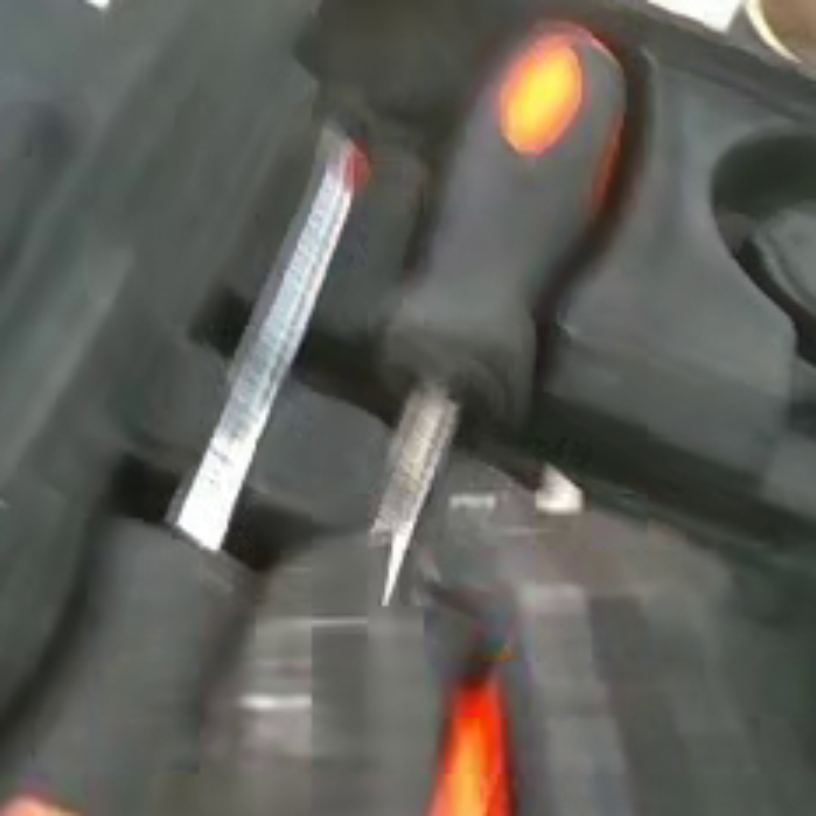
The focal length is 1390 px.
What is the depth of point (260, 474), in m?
0.17
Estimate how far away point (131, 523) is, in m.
0.17
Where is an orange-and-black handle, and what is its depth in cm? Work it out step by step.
Location: (534, 152)
Edges: (440, 189), (582, 240)
Size in pixels = sqrt((582 - 440)^2 + (240 - 189)^2) = 151 px
Physical size: about 2.3 cm
Depth = focal length * physical size / size in pixels = 1390 * 2.3 / 151 = 21.2 cm
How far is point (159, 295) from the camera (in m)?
0.18
